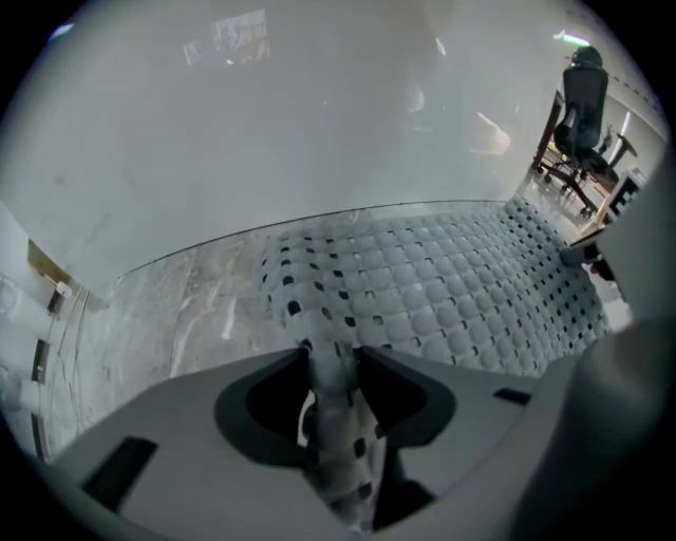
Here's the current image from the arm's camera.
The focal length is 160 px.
distance from camera to the spot at pixel 379,125 (m)?
=> 0.16 metres or so.
